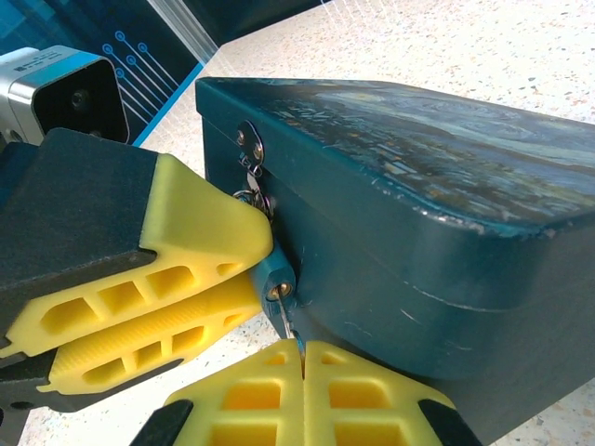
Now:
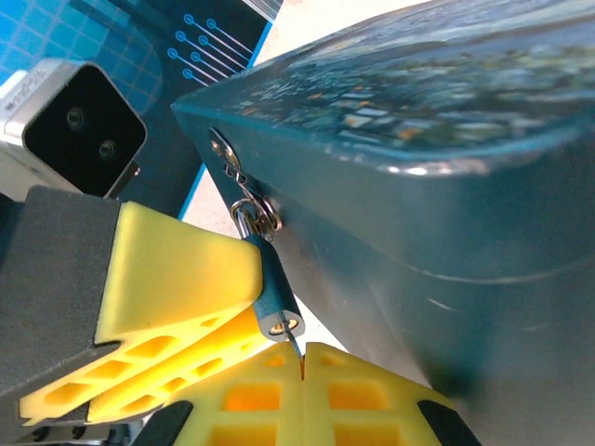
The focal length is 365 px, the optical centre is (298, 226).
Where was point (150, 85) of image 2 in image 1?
hidden
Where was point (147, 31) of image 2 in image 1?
[71, 33]
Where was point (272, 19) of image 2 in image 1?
[204, 62]
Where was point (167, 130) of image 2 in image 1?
hidden
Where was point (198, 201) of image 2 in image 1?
hidden
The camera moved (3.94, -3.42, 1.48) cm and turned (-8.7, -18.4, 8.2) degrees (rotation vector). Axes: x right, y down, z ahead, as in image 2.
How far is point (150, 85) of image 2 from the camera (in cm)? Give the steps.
Match in image 1: hidden, so can't triangulate
Estimated depth ≈ 67.3 cm
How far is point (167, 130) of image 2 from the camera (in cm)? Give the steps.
Match in image 1: hidden, so can't triangulate
Estimated depth ≈ 69.8 cm
